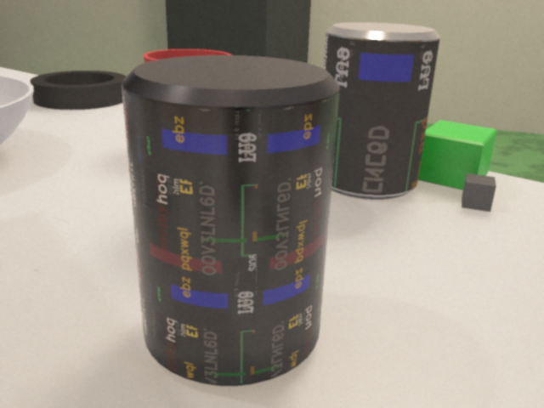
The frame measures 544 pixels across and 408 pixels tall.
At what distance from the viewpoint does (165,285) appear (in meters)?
0.177

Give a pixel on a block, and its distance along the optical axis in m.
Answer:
(456,153), 0.371 m

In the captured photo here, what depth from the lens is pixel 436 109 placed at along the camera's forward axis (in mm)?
3043

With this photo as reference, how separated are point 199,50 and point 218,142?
32.7cm

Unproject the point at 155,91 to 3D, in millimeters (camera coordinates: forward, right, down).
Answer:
(153, -34, -33)

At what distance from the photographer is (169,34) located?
3.030m

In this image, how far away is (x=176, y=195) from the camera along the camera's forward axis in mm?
160

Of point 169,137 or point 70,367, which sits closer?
point 169,137

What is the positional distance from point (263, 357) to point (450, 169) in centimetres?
24.6

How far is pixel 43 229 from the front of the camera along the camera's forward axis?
303mm

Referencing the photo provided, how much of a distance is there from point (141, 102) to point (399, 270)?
0.171 metres

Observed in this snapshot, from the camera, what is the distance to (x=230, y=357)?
18.2 cm

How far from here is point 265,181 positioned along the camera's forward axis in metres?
0.158

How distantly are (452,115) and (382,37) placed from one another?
2.924 m

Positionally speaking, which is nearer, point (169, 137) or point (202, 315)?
point (169, 137)

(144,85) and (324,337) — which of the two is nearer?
(144,85)

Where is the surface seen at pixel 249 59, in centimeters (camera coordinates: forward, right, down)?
(19.9, -0.9, -5.5)

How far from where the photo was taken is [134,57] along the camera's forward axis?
11.279 ft
